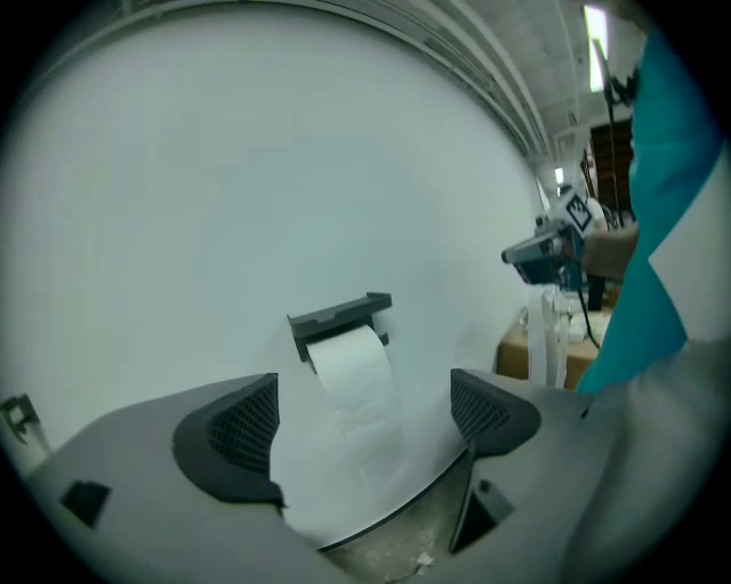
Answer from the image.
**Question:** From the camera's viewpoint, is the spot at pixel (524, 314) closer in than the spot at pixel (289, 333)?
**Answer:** No

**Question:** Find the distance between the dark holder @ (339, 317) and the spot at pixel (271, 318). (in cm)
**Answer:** The distance of the dark holder @ (339, 317) from the spot at pixel (271, 318) is about 12.8 centimetres.

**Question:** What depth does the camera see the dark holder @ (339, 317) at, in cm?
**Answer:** Along the camera's viewing axis, the dark holder @ (339, 317) is 24.0 centimetres out.

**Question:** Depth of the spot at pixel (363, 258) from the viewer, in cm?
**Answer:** The distance between the lens and the spot at pixel (363, 258) is 36.1 centimetres.

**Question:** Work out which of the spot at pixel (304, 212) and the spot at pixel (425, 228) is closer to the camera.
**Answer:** From the camera's viewpoint, the closer of the spot at pixel (304, 212) and the spot at pixel (425, 228) is the spot at pixel (304, 212).

